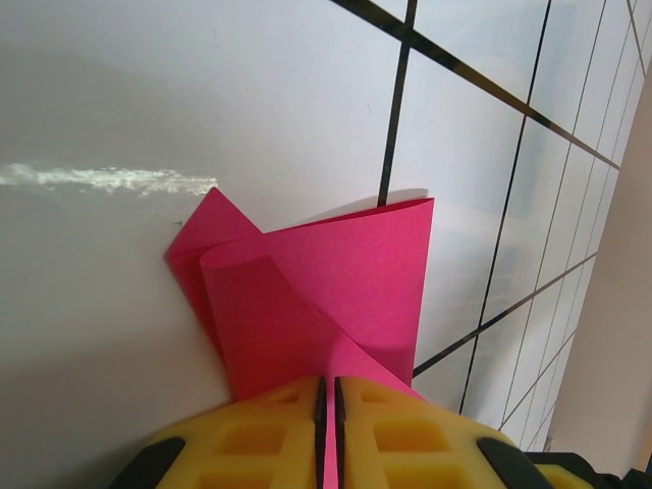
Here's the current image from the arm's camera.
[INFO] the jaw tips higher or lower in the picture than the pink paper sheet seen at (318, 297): lower
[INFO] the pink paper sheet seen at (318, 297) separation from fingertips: 2.4 cm
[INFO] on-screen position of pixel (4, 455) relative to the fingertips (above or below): below
